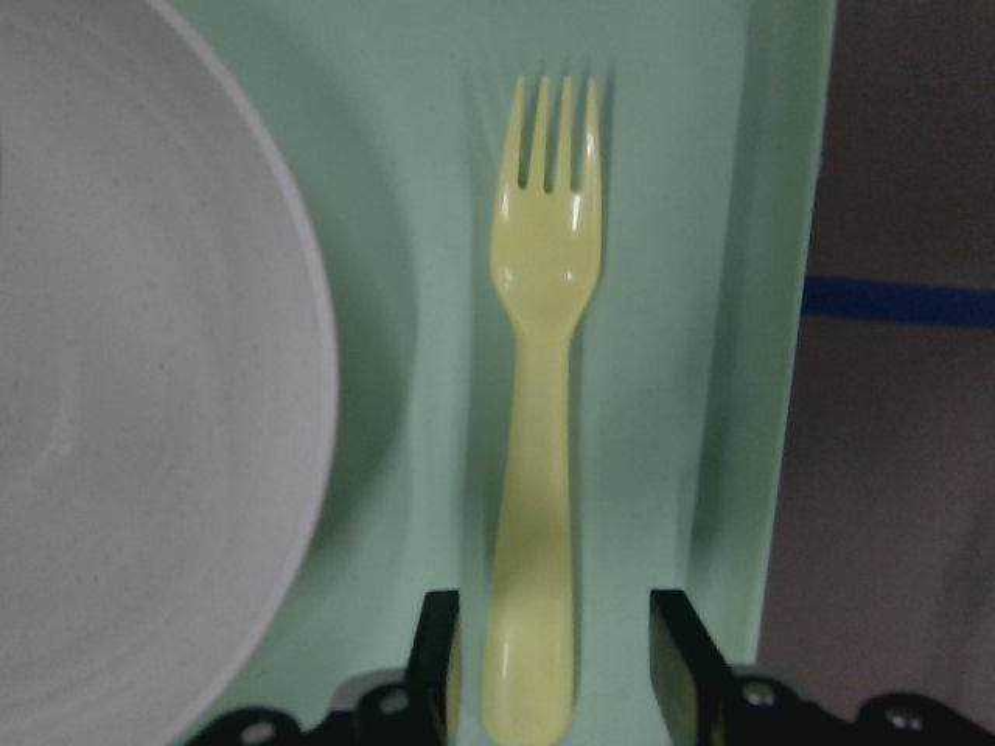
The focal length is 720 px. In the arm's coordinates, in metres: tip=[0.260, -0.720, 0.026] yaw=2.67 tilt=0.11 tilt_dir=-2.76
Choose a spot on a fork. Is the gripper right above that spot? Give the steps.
Fork: at (548, 221)
Where the gripper would land: (545, 610)
Gap right in the image ≈ 0.002 m
Gap up in the image ≈ 0.093 m
Image right, in the arm's axes = (cos(yaw), sin(yaw)) = (cos(2.67), sin(2.67)) = (-0.891, 0.454)
Image up, in the arm's axes = (-sin(yaw), cos(yaw)) = (-0.454, -0.891)
Move = gap right × image right + gap up × image up = 0.002 × (-0.891, 0.454) + 0.093 × (-0.454, -0.891) = (-0.044, -0.082) m
New position = tip + move = (0.260, -0.720) + (-0.044, -0.082) = (0.216, -0.802) m
Length of the move = √((-0.044)² + (-0.082)²) = 0.093 m
Lined up (within 0.02 m)? 0.093 ≥ 0.02, so no
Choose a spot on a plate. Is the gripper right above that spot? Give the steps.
Plate: at (171, 358)
Where the gripper would land: (545, 610)
Gap right in the image ≈ -0.085 m
Gap up in the image ≈ 0.063 m
Image right, in the arm's axes = (cos(yaw), sin(yaw)) = (cos(2.67), sin(2.67)) = (-0.891, 0.454)
Image up, in the arm's axes = (-sin(yaw), cos(yaw)) = (-0.454, -0.891)
Move = gap right × image right + gap up × image up = -0.085 × (-0.891, 0.454) + 0.063 × (-0.454, -0.891) = (0.047, -0.095) m
New position = tip + move = (0.260, -0.720) + (0.047, -0.095) = (0.307, -0.815) m
Length of the move = √(0.047² + (-0.095)²) = 0.106 m
Lined up (within 0.02 m)? 0.106 ≥ 0.02, so no
